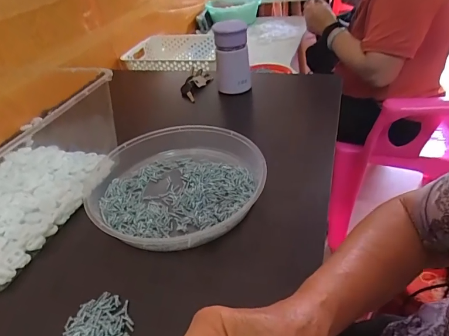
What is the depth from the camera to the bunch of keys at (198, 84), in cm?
74.4
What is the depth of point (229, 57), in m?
0.651
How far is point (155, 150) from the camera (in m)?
0.439
